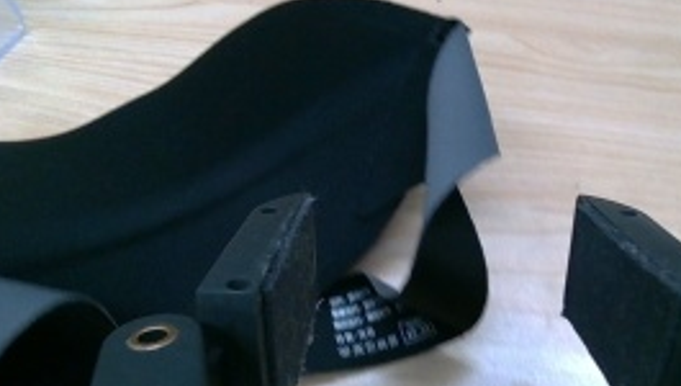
Input: What's the depth to pixel (1, 217)? Measure in cm.
Output: 21.3 cm
Input: At which pixel can you see a black cloth, and how far away, in cm? Not visible? Then just say "can't see it".
Output: (173, 155), 21.9 cm
Input: Am I right that pixel (353, 238) is closer to the camera than pixel (530, 96), or not?
Output: Yes
Input: Need depth of the strap at (458, 261) from the camera. Measure in cm. Not visible? Then just say "can't see it".
Output: 13.5 cm
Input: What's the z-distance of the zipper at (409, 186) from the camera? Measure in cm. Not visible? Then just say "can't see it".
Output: can't see it
